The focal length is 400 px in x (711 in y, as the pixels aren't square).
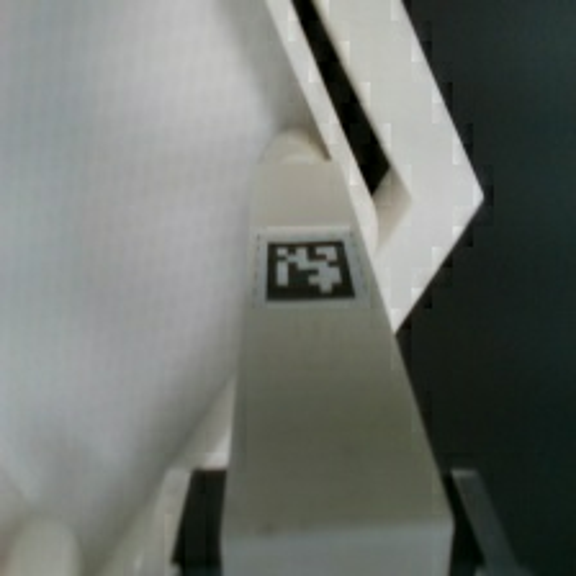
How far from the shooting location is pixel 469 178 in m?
0.150

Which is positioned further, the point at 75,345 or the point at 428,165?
the point at 75,345

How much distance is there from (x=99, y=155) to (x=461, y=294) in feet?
0.536

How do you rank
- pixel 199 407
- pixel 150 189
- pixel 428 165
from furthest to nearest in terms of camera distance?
pixel 199 407
pixel 150 189
pixel 428 165

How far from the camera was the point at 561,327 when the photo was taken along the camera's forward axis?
0.200 m

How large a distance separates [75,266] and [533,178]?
20.1cm

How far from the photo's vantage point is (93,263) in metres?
0.174

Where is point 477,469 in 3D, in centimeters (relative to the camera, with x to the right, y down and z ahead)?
(9.7, 5.5, 21.5)

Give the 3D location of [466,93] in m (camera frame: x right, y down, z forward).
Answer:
(0.073, -0.045, 0.172)

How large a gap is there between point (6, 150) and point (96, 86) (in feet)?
0.130

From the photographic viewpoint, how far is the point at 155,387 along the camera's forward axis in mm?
189

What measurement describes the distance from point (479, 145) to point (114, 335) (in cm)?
16.7

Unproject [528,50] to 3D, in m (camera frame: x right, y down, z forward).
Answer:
(0.098, -0.055, 0.169)

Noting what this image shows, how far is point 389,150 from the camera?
14.5 centimetres

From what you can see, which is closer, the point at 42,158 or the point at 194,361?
the point at 42,158

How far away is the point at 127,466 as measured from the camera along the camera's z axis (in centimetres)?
19.7

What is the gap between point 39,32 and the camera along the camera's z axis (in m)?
0.153

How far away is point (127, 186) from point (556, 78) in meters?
0.183

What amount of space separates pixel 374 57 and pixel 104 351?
135mm

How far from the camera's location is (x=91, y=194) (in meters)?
0.168

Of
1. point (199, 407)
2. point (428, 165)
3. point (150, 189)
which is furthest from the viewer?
point (199, 407)

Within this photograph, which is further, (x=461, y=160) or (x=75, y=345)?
(x=75, y=345)

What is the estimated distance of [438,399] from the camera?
204 millimetres
